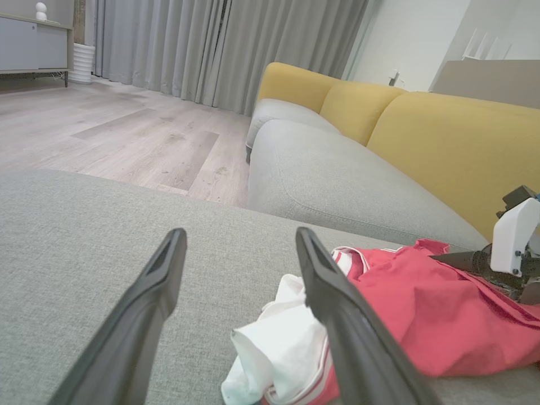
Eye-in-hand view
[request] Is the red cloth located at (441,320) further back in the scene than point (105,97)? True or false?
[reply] false
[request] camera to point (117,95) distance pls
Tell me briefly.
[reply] The range from the camera to point (117,95) is 8.2 ft.
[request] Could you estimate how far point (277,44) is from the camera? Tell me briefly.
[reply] From where the picture was taken, point (277,44) is about 10.5 ft away.
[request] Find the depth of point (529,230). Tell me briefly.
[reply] The depth of point (529,230) is 1.0 ft.
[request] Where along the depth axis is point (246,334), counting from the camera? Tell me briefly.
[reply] The z-distance from the camera to point (246,334) is 0.5 ft.
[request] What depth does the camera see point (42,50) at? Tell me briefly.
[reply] The camera sees point (42,50) at a depth of 6.1 ft.
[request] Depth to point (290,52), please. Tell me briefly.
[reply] Point (290,52) is at a depth of 10.7 ft.
